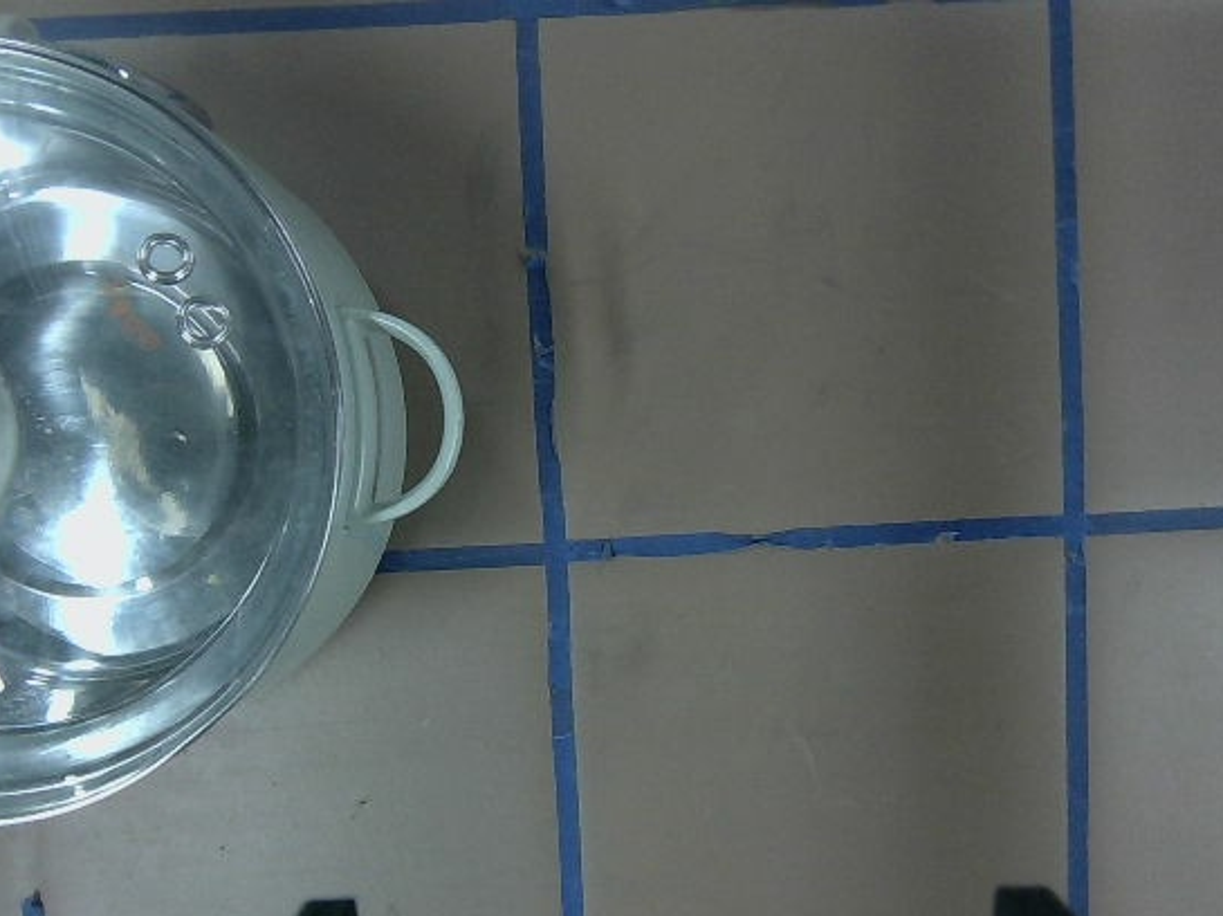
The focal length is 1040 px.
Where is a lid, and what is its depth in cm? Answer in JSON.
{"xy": [106, 382], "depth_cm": 39.9}
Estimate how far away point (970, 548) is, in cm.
47.2
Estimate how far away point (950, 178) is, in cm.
46.0
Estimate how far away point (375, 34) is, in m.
0.447
